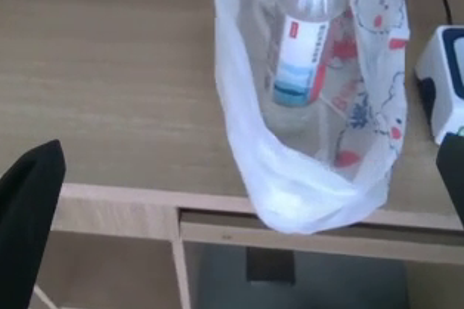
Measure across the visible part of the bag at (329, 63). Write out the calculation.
Real span ≈ 17.6 cm
Edges: (215, 70), (404, 59)
Span in pixels = sqrt((404 - 215)^2 + (70 - 59)^2) = 189 px
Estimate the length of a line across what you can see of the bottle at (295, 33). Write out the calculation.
Real span ≈ 4.6 cm
Edges: (272, 28), (326, 41)
Span in pixels = sqrt((326 - 272)^2 + (41 - 28)^2) = 56 px
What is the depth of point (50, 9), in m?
0.609
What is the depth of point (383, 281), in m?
1.140
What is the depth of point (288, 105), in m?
0.467
